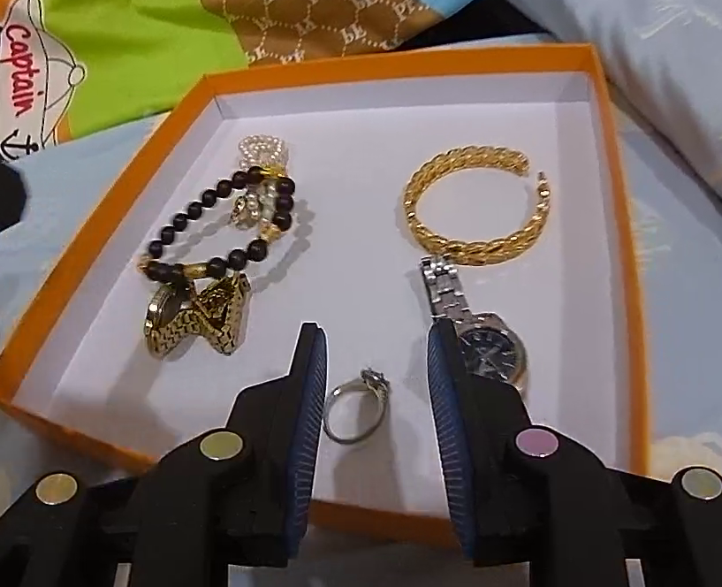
Query: Estimate the distance that separates the spot at (363, 165) and the spot at (121, 166). In metres, please.
Result: 0.153
Query: Estimate the distance that separates the spot at (439, 232) and the spot at (235, 552). In metres, please.
Result: 0.155
Query: Estimate the distance that separates the spot at (292, 26) and the spot at (98, 148). In metres, please.
Result: 0.158
